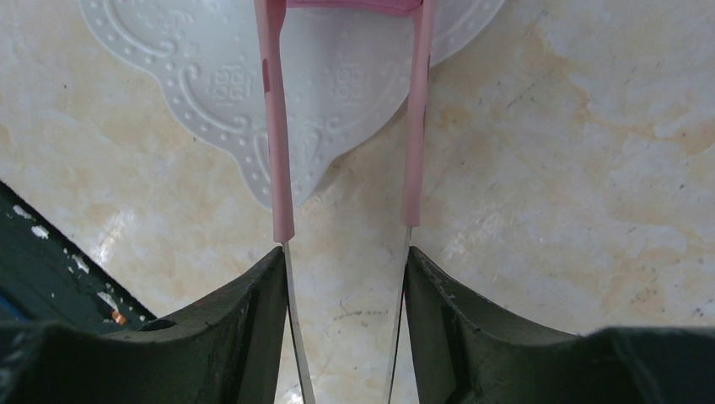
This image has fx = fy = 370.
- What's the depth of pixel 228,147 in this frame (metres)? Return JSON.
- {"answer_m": 0.179}
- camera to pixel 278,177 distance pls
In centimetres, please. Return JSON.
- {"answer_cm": 16.1}
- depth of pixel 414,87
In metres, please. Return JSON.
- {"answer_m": 0.163}
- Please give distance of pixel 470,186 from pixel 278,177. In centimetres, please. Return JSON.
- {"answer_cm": 9.6}
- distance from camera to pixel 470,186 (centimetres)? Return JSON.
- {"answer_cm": 18.6}
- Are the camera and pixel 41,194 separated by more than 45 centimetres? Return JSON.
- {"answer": false}
